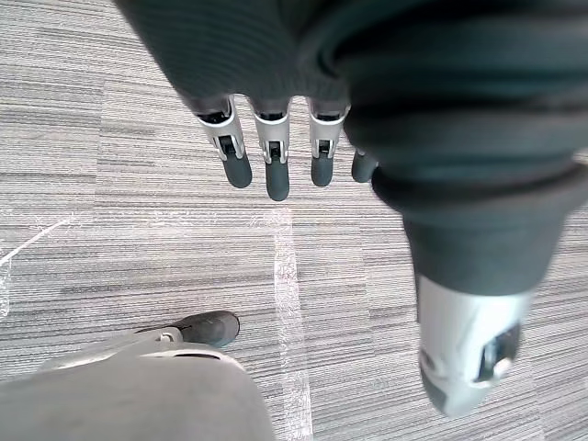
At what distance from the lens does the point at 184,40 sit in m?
0.061

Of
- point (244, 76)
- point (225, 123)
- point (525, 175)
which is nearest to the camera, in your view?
point (525, 175)

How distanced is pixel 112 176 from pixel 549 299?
1.137 meters

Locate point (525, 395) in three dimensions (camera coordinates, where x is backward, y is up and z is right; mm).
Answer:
(-703, -424, 566)

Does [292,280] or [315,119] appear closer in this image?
[315,119]

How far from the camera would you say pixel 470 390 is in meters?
0.075

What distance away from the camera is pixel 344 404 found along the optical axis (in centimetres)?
56.1

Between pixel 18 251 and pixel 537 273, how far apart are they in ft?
2.138

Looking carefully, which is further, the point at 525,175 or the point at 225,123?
the point at 225,123

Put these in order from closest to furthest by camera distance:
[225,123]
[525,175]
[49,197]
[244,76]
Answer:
1. [525,175]
2. [244,76]
3. [225,123]
4. [49,197]

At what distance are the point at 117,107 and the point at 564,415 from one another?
131.2cm

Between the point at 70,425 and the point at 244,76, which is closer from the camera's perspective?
the point at 244,76

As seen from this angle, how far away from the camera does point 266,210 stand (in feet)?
1.913

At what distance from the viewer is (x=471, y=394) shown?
76 mm

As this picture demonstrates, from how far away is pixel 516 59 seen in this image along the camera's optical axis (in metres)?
0.039

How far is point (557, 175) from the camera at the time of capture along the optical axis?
4.5 centimetres

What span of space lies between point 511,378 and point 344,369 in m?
0.465

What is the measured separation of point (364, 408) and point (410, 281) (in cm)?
28.9

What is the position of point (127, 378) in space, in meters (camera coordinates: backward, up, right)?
(-0.185, -0.100, -0.117)

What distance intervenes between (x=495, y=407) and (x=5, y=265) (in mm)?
1041

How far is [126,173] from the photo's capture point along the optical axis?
519 millimetres

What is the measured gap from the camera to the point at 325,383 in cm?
55.7

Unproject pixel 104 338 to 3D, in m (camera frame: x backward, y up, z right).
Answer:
(-0.468, -0.185, -0.334)
